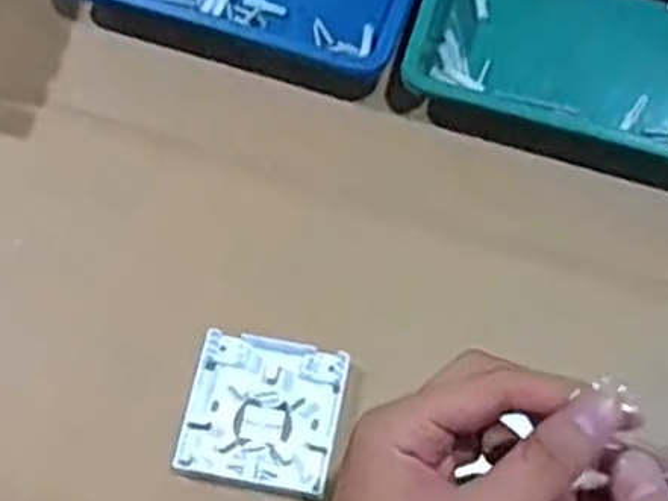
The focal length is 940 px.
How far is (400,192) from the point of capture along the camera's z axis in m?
0.642

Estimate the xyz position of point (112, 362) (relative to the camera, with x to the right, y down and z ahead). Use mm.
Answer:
(-136, 69, 578)

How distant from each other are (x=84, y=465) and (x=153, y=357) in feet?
0.257

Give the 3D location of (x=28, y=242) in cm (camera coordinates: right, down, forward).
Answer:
(-19.5, -0.4, 60.5)

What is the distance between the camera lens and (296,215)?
0.633 metres

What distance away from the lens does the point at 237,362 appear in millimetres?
560

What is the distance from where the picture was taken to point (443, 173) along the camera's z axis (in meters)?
0.643

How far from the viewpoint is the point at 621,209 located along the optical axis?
24.51 inches

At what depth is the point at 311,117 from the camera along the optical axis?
637mm

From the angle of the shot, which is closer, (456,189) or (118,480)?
(118,480)

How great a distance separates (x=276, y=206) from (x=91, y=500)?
22.2cm

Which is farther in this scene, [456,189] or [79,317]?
[456,189]

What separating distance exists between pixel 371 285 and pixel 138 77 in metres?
0.210

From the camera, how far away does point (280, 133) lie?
63.6cm

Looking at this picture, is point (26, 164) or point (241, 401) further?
point (26, 164)

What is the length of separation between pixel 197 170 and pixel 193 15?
4.63 inches

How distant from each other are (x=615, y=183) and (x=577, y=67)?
84mm

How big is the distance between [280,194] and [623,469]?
35.7 centimetres

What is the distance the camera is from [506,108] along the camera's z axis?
0.643 meters

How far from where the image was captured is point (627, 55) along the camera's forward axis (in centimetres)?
64.3

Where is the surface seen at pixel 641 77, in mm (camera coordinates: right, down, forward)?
(203, -113, 637)
